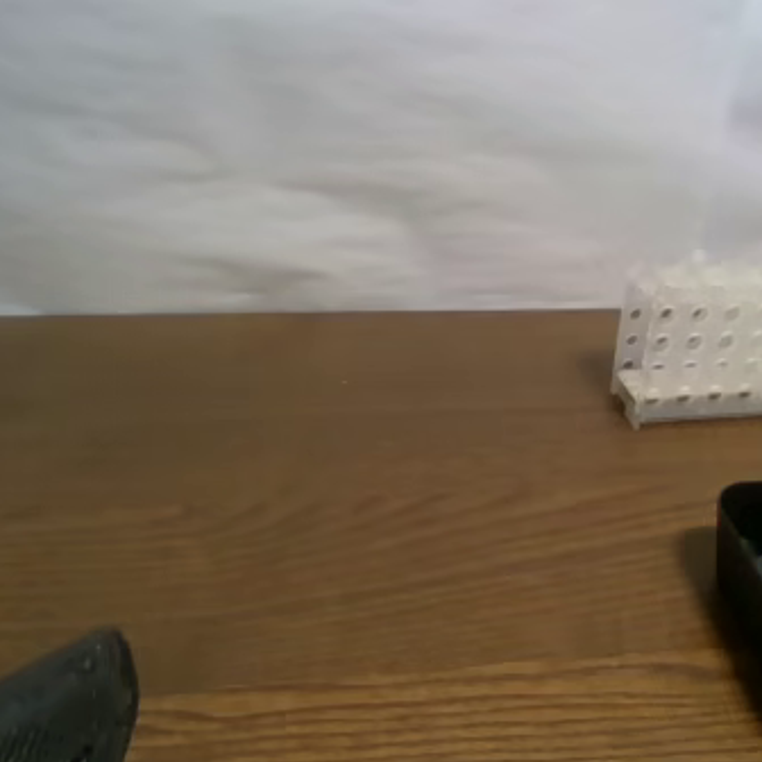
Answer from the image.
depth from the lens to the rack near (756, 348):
479 mm
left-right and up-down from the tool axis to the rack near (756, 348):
right: 164 mm and down: 104 mm
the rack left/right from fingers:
right: 164 mm
